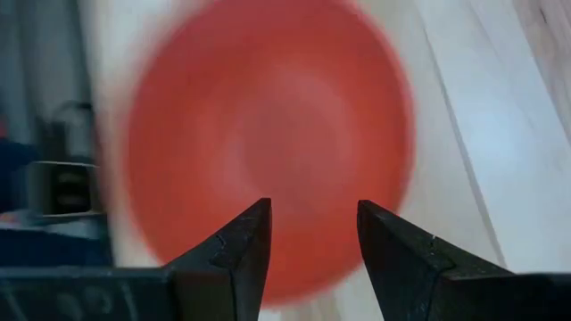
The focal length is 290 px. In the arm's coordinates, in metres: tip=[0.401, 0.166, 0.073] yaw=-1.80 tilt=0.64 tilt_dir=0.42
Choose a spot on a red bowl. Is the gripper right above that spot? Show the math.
Red bowl: pixel (270, 114)
Going straight down, the gripper lands at: (356, 207)
Offset right in the image ~ -0.050 m
Offset up in the image ~ 0.059 m
Image right, in the arm's axes = (cos(yaw), sin(yaw)) = (cos(-1.80), sin(-1.80)) = (-0.227, -0.974)
Image up, in the arm's axes = (-sin(yaw), cos(yaw)) = (0.974, -0.227)
Move = offset right * image right + offset up * image up = -0.050 * (-0.227, -0.974) + 0.059 * (0.974, -0.227) = (0.069, 0.035) m
Goal = tip + move = (0.401, 0.166) + (0.069, 0.035) = (0.470, 0.201) m
Length of the move = sqrt(0.069**2 + 0.035**2) = 0.077 m
Lined up (within 0.02 m)? 0.077 >= 0.02, so no
